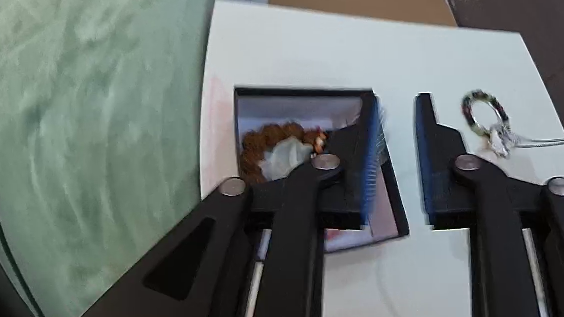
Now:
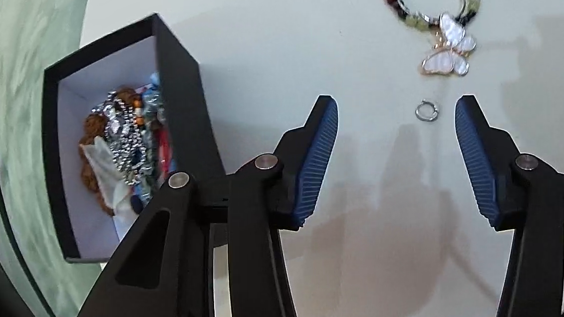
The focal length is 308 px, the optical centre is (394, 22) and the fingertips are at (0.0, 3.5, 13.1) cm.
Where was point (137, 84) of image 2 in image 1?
[301, 120]
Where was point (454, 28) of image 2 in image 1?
[497, 139]
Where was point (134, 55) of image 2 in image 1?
[311, 103]
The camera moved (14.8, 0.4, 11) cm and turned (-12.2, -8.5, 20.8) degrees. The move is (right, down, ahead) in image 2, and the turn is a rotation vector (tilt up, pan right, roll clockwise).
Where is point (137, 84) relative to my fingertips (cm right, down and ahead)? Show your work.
In image 1: (301, 120)
Lens distortion: too large to triangulate
Estimated depth ≈ 14.0 cm
Right of the camera ≈ -16.1 cm
Down from the camera ≈ 3.8 cm
From the fingertips = (right, down, depth) − fingertips = (-16.1, 3.8, 14.0) − (0.0, 3.5, 13.1) = (-16.1, 0.3, 0.9) cm
Between the fingers? no
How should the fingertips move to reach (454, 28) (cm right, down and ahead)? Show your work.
In image 1: (497, 139)
Lens distortion: too large to triangulate
Estimated depth ≈ 19.2 cm
Right of the camera = (x − centre x) × depth / focal length = (454 − 394) × 19.2 / 308 = 3.7 cm
Down from the camera = (y − centre y) × depth / focal length = (28 − 22) × 19.2 / 308 = 0.4 cm
From the fingertips = (right, down, depth) − fingertips = (3.7, 0.4, 19.2) − (0.0, 3.5, 13.1) = (3.7, -3.1, 6.1) cm
Between the fingers? no
